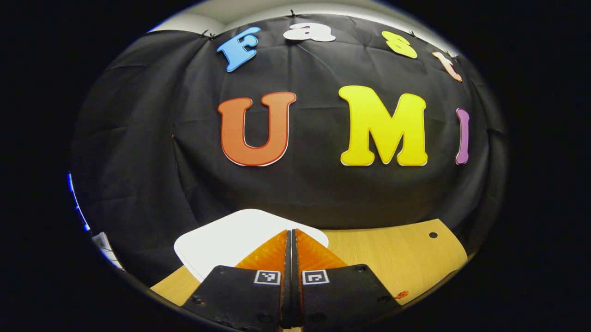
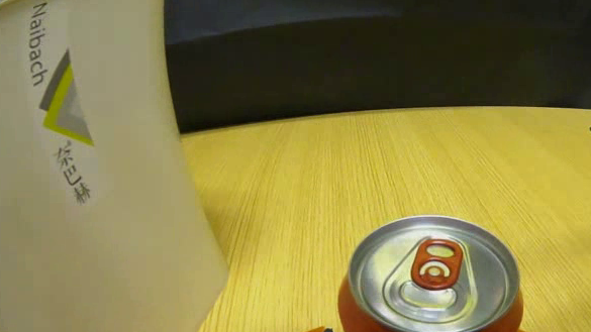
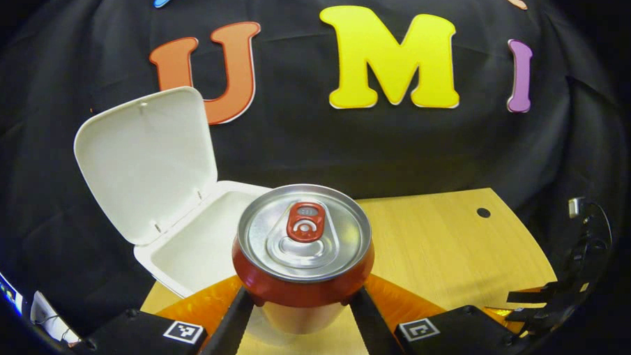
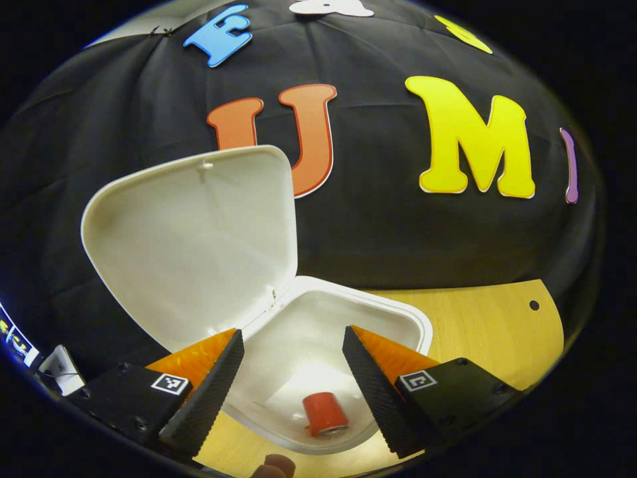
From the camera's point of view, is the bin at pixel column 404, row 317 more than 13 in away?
nope

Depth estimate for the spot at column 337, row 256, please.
approximately 19.7 in

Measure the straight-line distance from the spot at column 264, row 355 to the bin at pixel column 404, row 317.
approximately 7.2 in

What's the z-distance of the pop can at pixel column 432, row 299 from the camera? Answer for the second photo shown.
approximately 3.0 in

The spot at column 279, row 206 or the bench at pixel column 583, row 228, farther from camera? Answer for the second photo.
the spot at column 279, row 206

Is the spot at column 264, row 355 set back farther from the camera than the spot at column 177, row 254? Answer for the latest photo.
yep

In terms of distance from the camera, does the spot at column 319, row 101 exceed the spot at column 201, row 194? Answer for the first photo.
nope

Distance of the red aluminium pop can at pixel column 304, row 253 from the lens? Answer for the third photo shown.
approximately 3.6 in

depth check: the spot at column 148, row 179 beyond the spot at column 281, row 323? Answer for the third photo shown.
yep

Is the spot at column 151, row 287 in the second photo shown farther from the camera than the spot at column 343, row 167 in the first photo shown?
nope

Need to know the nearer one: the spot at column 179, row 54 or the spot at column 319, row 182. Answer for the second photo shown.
the spot at column 319, row 182

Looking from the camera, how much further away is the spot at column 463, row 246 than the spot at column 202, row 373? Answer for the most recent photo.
approximately 13.7 in

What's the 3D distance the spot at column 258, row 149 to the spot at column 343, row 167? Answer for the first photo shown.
approximately 11.5 in

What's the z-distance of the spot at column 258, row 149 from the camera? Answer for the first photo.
approximately 19.5 in

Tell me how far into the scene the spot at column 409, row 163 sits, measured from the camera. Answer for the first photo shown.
approximately 15.2 in

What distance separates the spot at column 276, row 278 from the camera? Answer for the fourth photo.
approximately 9.5 in

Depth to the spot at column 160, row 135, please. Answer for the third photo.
approximately 9.0 in

